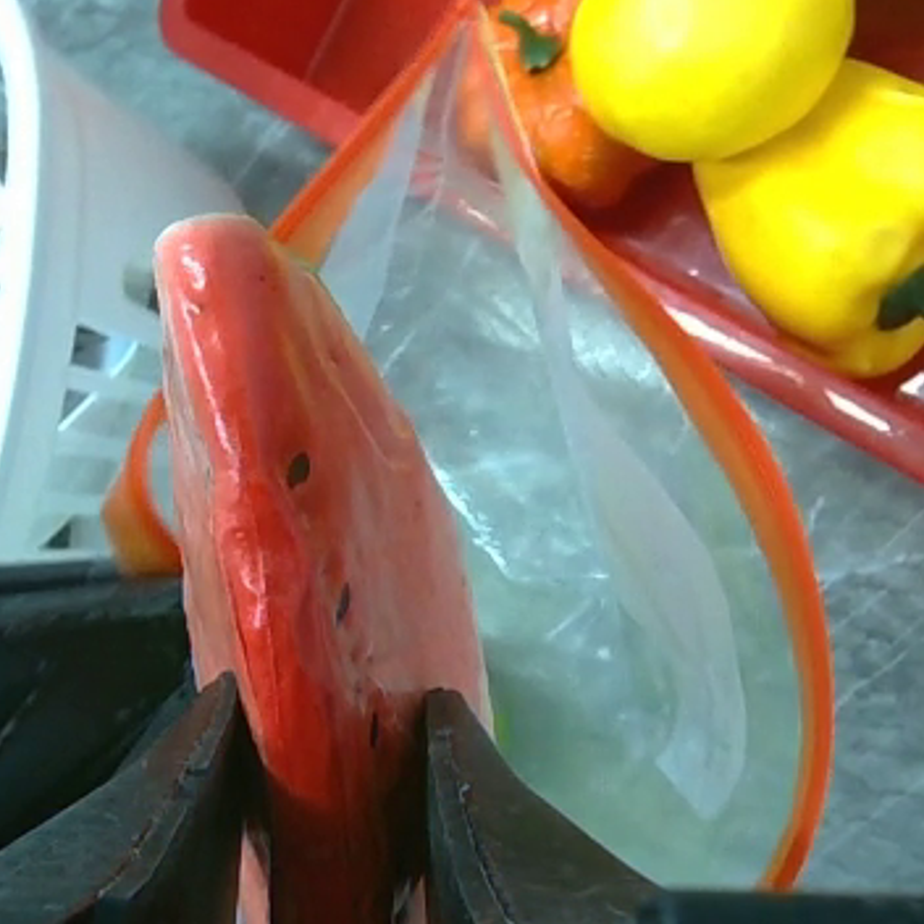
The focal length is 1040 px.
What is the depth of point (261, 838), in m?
0.121
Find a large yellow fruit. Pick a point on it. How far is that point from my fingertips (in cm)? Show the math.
Where the fingertips would meet: at (335, 711), depth ≈ 14.9 cm
Large yellow fruit: at (704, 56), depth ≈ 26.6 cm
Ahead = object depth − fingertip depth = 26.6 − 14.9 = 11.7 cm
Right of the fingertips ≈ 9.2 cm
Down from the fingertips ≈ -15.5 cm
Distance = √(ahead² + right² + down²) = √(11.7² + 9.2² + (-15.5)²) = 21.5 cm
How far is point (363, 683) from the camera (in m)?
0.119
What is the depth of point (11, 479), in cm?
32.8
